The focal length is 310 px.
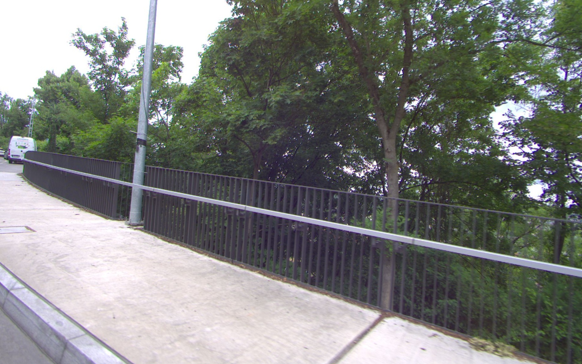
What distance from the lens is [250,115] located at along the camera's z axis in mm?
7803

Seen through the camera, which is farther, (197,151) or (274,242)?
(274,242)

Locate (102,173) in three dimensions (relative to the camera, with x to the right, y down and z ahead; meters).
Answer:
(-4.74, -0.21, 7.82)

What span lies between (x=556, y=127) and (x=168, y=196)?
7769 mm

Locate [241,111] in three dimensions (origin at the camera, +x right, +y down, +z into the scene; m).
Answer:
(-1.24, -1.69, 7.80)

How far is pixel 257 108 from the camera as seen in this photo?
8448 mm

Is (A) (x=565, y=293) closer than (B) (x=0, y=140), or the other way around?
(A) (x=565, y=293)

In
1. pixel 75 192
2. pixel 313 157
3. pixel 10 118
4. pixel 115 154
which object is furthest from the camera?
pixel 10 118

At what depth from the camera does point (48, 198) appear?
31.0 feet

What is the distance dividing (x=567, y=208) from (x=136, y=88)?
1436cm

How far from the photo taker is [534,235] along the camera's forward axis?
681 inches

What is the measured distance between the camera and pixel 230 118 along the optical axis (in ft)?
24.5

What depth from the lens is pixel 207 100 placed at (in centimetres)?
865

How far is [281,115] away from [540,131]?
5.36 metres

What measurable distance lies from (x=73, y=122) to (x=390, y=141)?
14.4 m

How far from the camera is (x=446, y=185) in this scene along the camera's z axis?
1248cm

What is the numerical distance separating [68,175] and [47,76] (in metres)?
48.6

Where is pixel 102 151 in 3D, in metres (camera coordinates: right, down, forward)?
(-5.85, -0.91, 9.71)

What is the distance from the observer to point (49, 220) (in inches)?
255

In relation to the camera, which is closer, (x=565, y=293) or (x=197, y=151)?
(x=565, y=293)

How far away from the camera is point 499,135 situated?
31.6 ft

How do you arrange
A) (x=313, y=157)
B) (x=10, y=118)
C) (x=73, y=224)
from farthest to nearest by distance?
(x=10, y=118) → (x=313, y=157) → (x=73, y=224)

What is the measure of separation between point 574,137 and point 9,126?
73075mm
